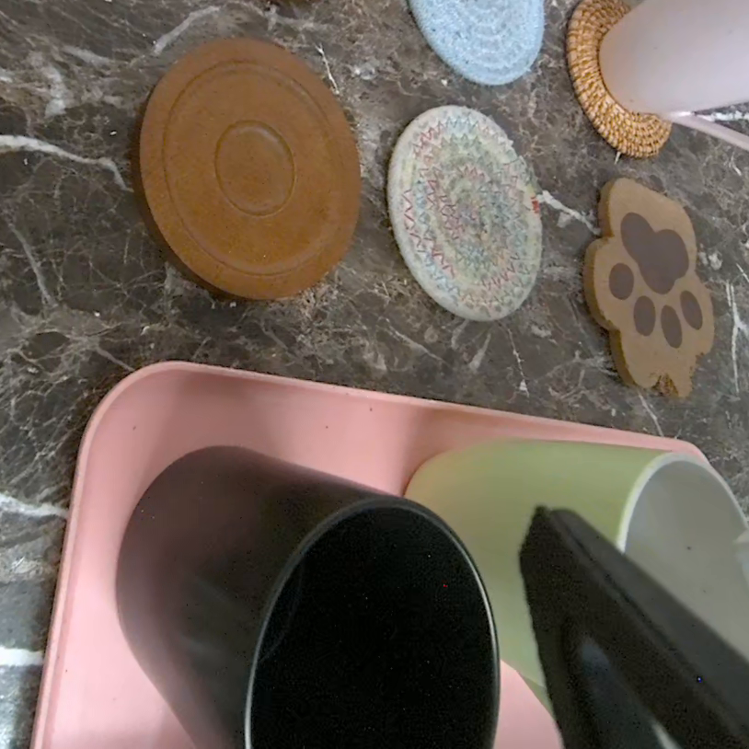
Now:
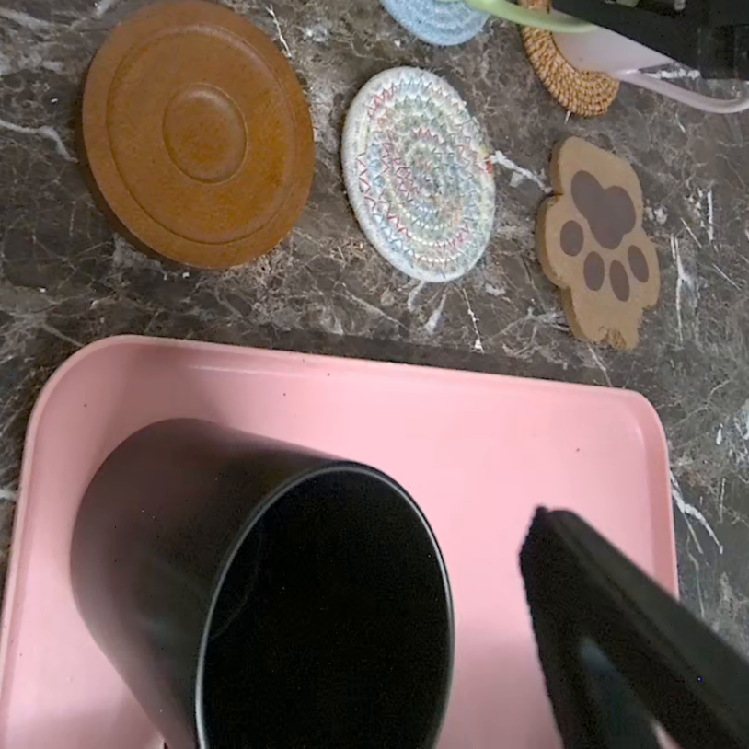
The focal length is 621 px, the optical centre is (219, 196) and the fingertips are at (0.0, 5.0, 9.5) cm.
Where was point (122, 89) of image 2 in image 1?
[177, 124]
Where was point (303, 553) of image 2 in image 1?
[347, 584]
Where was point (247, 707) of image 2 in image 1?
[291, 733]
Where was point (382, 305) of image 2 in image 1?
[425, 342]
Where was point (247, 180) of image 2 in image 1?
[295, 214]
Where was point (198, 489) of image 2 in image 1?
[242, 515]
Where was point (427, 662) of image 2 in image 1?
[472, 698]
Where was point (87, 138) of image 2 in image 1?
[144, 170]
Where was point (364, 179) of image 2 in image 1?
[410, 216]
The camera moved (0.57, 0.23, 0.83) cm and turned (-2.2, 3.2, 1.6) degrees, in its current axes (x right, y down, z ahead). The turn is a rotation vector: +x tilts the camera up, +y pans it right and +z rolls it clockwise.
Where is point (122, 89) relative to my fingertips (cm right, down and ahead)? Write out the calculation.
Match in image 1: (177, 124)
Lens distortion: small
Without the rotation = (177, 124) rotated by (2.2, -3.2, -1.6) degrees = (139, 101)
Disparity in x = 139 − 122 = 17 px
Pixels from centre = 139 − 219 = -80 px
Depth = (focal length × move right − pixels from centre × move ahead) / disparity = (621 × 0.57 − (-80) × 0.83) / 17 = (353.97 − (-66.4)) / 17 = 420.37 / 17 = 24.7 cm
Right of the camera ≈ -3.9 cm
Down from the camera ≈ -4.0 cm
Offset = (right, down, depth) − fingertips = (-3.9, -4.0, 24.7) − (0.0, 5.0, 9.5) = (-3.9, -9.0, 15.2) cm
Between the fingers? no
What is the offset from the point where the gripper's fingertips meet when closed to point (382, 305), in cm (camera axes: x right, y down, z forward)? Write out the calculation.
Match in image 1: (425, 342)
Lens distortion: small
Without the rotation = (425, 342) rotated by (2.2, -3.2, -1.6) degrees = (389, 310)
Disparity in x = 389 − 382 = 7 px, too small to triangulate
Estimated depth ≈ 30.4 cm
Right of the camera ≈ 8.0 cm
Down from the camera ≈ 5.0 cm
Offset = (right, down, depth) − fingertips = (8.0, 5.0, 30.4) − (0.0, 5.0, 9.5) = (8.0, 0.0, 20.9) cm
Between the fingers? no
